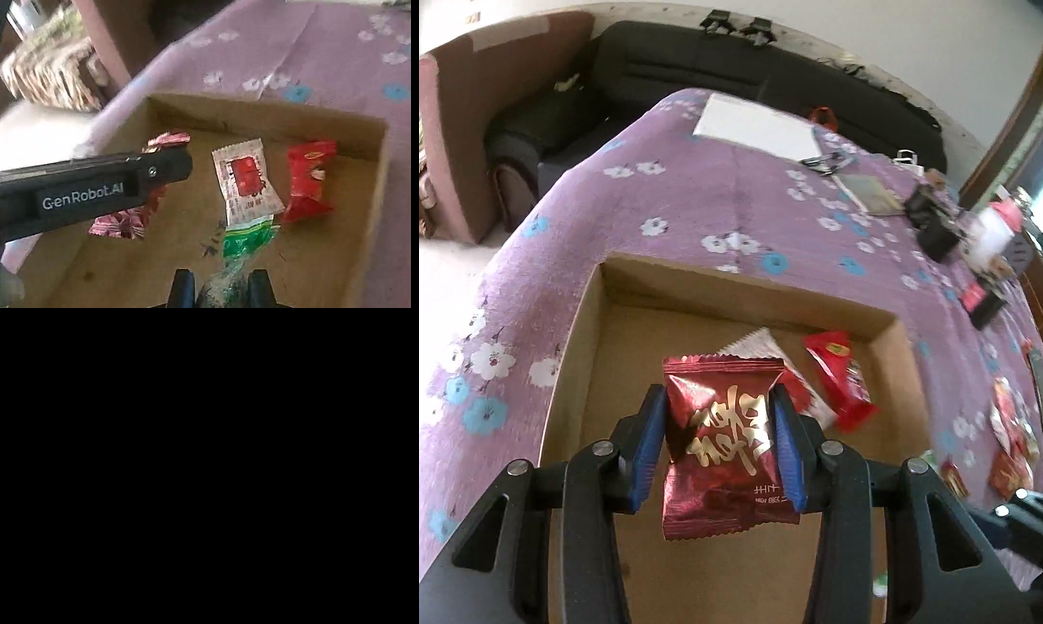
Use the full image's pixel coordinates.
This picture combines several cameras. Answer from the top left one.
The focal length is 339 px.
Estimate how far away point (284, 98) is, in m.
0.285
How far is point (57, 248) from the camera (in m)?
0.238
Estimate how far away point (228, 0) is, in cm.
117.1
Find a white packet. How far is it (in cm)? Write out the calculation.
Location: (248, 182)
Opposite edges: (220, 189), (267, 177)
Apparent size = sqrt((267 - 220)**2 + (189 - 177)**2) = 49 px
Actual size ~ 3.3 cm
Depth = focal length * actual size / apparent size = 339 * 3.3 / 49 = 22.8 cm
